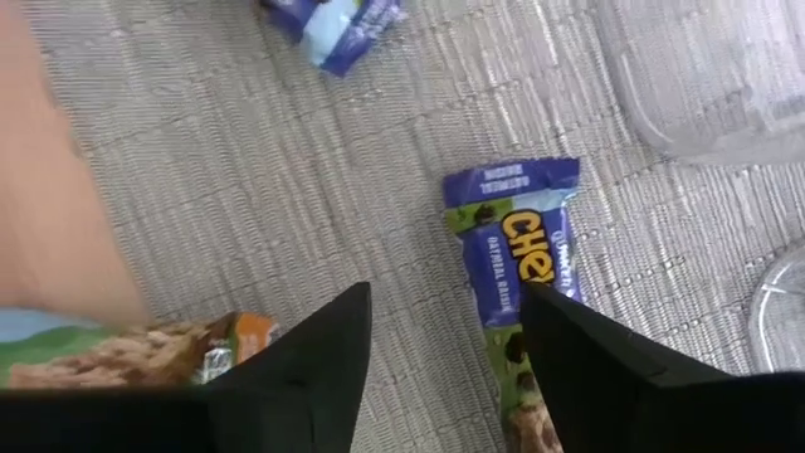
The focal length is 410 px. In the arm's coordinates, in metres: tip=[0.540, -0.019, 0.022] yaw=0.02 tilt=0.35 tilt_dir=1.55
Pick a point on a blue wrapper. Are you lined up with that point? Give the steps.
Blue wrapper: at (335, 23)
Where the gripper would land: (439, 282)
Error right in the picture: about -0.033 m
Error up in the picture: about 0.080 m
Picture right, in the arm's axes = (cos(yaw), sin(yaw)) = (cos(0.02), sin(0.02)) = (1.000, 0.020)
Picture up, in the arm's axes = (-sin(yaw), cos(yaw)) = (-0.020, 1.000)
Move = error right * picture right + error up * picture up = -0.033 * (1.000, 0.020) + 0.080 * (-0.020, 1.000) = (-0.035, 0.079) m
New position = tip + move = (0.540, -0.019) + (-0.035, 0.079) = (0.505, 0.060) m
Distance to move = sqrt((-0.035)^2 + 0.079^2) = 0.086 m
Lined up (within 0.02 m)? 0.086 >= 0.02, so no
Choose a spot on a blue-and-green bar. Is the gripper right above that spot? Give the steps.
Blue-and-green bar: at (516, 252)
Where the gripper would land: (439, 282)
Error right in the picture: about 0.022 m
Error up in the picture: about 0.012 m
Picture right, in the arm's axes = (cos(yaw), sin(yaw)) = (cos(0.02), sin(0.02)) = (1.000, 0.020)
Picture up, in the arm's axes = (-sin(yaw), cos(yaw)) = (-0.020, 1.000)
Move = error right * picture right + error up * picture up = 0.022 * (1.000, 0.020) + 0.012 * (-0.020, 1.000) = (0.022, 0.012) m
New position = tip + move = (0.540, -0.019) + (0.022, 0.012) = (0.562, -0.007) m
Distance to move = sqrt(0.022^2 + 0.012^2) = 0.025 m
Lined up (within 0.02 m)? 0.025 >= 0.02, so no
